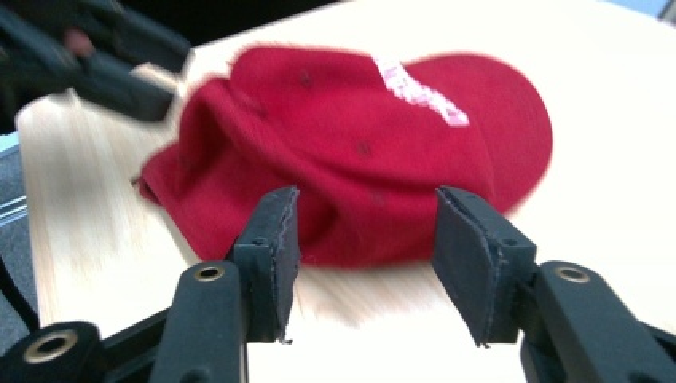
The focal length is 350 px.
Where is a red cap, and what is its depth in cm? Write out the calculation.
Position in the image: (353, 126)
Edge pixels: (342, 266), (351, 53)
Span in the image = √((351 - 342)² + (266 - 53)²) = 213 px
Real span ≈ 12.3 cm
Depth = focal length · real span / span in the image = 350 · 12.3 / 213 = 20.2 cm
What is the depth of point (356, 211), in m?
0.16
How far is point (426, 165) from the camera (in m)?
0.17
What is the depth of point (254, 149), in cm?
16.2
